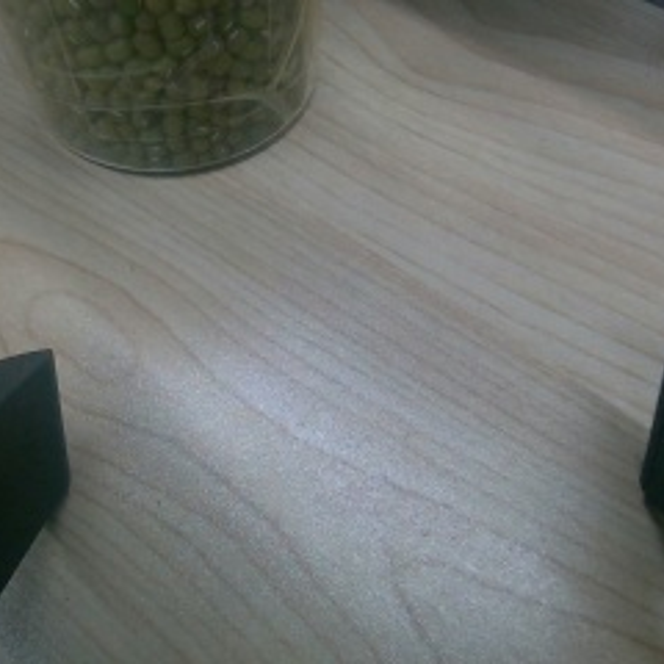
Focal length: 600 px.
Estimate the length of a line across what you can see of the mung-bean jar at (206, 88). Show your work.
Physical span ≈ 5.7 cm
Endpoints: (37, 88), (308, 88)
Span in pixels = 308 - 37 = 271 px
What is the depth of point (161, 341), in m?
0.113
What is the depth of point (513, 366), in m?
0.111
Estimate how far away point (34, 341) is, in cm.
11.4
